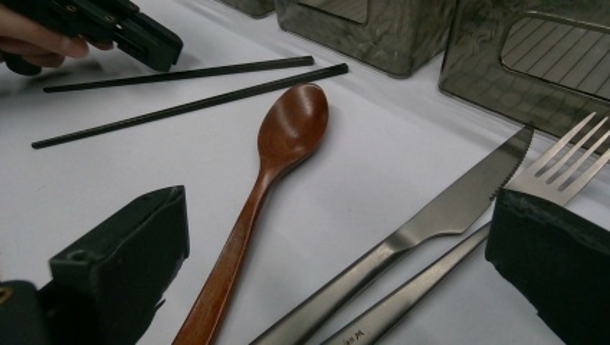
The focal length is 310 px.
> depth of the spot at (x=74, y=177)
Answer in inches. Round it.
8 in
> distance camera the spot at (x=505, y=306)
Answer in inches. Round it.
5 in
> depth check: the spot at (x=344, y=20) beyond the spot at (x=583, y=250)?
yep
> Is it the case that the spot at (x=138, y=252) is closer to the camera than the spot at (x=387, y=75)?
yep
> How far back from the lens is the spot at (x=420, y=81)? Answer in inches. Round it.
9 in
